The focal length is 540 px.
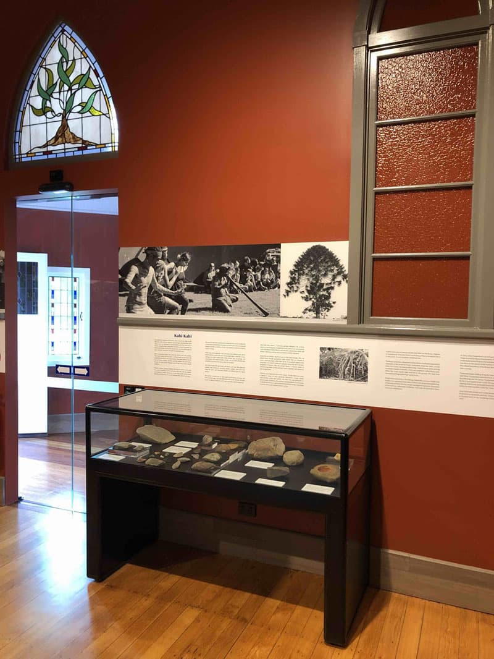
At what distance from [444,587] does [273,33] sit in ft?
10.1

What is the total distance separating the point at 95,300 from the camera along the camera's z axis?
3838 mm

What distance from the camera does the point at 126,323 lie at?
3.50m

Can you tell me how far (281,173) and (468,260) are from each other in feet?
3.60

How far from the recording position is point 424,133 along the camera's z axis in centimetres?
274

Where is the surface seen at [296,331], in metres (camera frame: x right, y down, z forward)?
(0.28, 0.01, 3.04)

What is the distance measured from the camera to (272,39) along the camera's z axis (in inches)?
118

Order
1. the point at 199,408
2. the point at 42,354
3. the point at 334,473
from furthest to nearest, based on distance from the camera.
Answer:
1. the point at 42,354
2. the point at 199,408
3. the point at 334,473

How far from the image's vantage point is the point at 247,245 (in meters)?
3.13

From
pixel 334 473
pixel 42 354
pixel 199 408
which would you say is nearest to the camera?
pixel 334 473

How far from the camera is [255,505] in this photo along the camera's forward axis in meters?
3.07

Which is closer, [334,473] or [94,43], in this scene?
[334,473]

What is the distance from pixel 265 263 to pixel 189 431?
1028 mm

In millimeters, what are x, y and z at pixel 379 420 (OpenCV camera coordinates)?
(711, 485, 2924)

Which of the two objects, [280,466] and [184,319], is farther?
[184,319]

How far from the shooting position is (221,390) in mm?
3273

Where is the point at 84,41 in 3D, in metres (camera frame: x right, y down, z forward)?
(-1.06, -1.87, 3.54)

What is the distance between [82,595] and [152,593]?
1.17 ft

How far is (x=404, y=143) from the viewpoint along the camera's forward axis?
110 inches

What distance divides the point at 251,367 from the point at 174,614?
1334mm

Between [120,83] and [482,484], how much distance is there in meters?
3.14

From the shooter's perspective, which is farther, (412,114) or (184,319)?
(184,319)

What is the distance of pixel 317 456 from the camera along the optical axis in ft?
8.21
